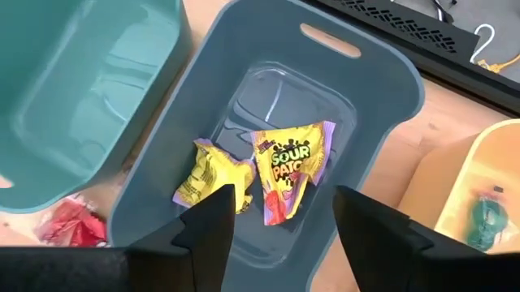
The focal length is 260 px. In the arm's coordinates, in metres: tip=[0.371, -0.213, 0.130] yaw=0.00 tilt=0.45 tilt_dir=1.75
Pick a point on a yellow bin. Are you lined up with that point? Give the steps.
Yellow bin: at (490, 148)
Spot straight below the gripper: (286, 182)
Gap right in the picture ≈ 0.159 m
Gap up in the picture ≈ 0.026 m
Picture right, in the arm's axes = (cos(yaw), sin(yaw)) = (cos(0.00), sin(0.00)) = (1.000, 0.000)
Picture up, in the arm's axes = (-sin(yaw), cos(yaw)) = (0.000, 1.000)
Move = gap right × picture right + gap up × picture up = 0.159 × (1.000, 0.000) + 0.026 × (0.000, 1.000) = (0.159, 0.026) m
Goal = tip + move = (0.371, -0.213) + (0.159, 0.026) = (0.530, -0.187) m
Length of the move = √(0.159² + 0.026²) = 0.161 m
Lined up (within 0.02 m)? 0.161 ≥ 0.02, so no
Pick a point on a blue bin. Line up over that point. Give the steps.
Blue bin: at (268, 80)
Spot straight below the gripper: (286, 182)
Gap right in the picture ≈ -0.016 m
Gap up in the picture ≈ 0.091 m
Picture right, in the arm's axes = (cos(yaw), sin(yaw)) = (cos(0.00), sin(0.00)) = (1.000, 0.000)
Picture up, in the arm's axes = (-sin(yaw), cos(yaw)) = (0.000, 1.000)
Move = gap right × picture right + gap up × picture up = -0.016 × (1.000, 0.000) + 0.091 × (0.000, 1.000) = (-0.016, 0.091) m
Goal = tip + move = (0.371, -0.213) + (-0.016, 0.091) = (0.355, -0.122) m
Length of the move = √((-0.016)² + 0.091²) = 0.092 m
Lined up already (within 0.02 m)? 0.092 ≥ 0.02, so no
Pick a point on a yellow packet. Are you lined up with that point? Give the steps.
Yellow packet: at (217, 171)
Spot straight below the gripper: (286, 182)
Gap right in the picture ≈ -0.055 m
Gap up in the picture ≈ 0.008 m
Picture right, in the arm's axes = (cos(yaw), sin(yaw)) = (cos(0.00), sin(0.00)) = (1.000, 0.000)
Picture up, in the arm's axes = (-sin(yaw), cos(yaw)) = (0.000, 1.000)
Move = gap right × picture right + gap up × picture up = -0.055 × (1.000, 0.000) + 0.008 × (0.000, 1.000) = (-0.055, 0.008) m
Goal = tip + move = (0.371, -0.213) + (-0.055, 0.008) = (0.316, -0.205) m
Length of the move = √((-0.055)² + 0.008²) = 0.056 m
Lined up (within 0.02 m)? 0.056 ≥ 0.02, so no
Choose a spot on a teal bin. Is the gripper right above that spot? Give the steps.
Teal bin: at (94, 53)
Spot straight below the gripper: (286, 182)
Gap right in the picture ≈ -0.184 m
Gap up in the picture ≈ 0.123 m
Picture right, in the arm's axes = (cos(yaw), sin(yaw)) = (cos(0.00), sin(0.00)) = (1.000, 0.000)
Picture up, in the arm's axes = (-sin(yaw), cos(yaw)) = (0.000, 1.000)
Move = gap right × picture right + gap up × picture up = -0.184 × (1.000, 0.000) + 0.123 × (0.000, 1.000) = (-0.184, 0.123) m
Goal = tip + move = (0.371, -0.213) + (-0.184, 0.123) = (0.187, -0.090) m
Length of the move = √((-0.184)² + 0.123²) = 0.221 m
Lined up (within 0.02 m)? 0.221 ≥ 0.02, so no
